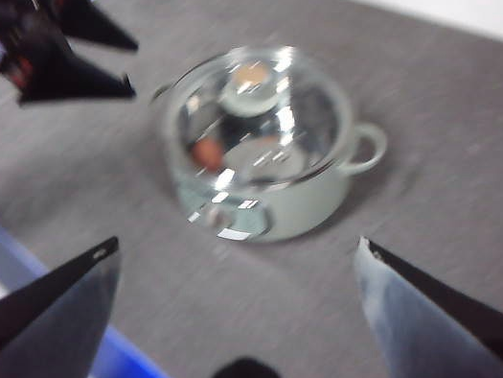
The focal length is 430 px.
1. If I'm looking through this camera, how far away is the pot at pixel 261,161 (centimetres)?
62.1 cm
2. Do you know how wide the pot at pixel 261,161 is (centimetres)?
23.8 cm
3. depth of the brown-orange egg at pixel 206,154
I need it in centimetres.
61.0 cm
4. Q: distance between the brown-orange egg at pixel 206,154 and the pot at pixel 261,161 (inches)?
3.1 in
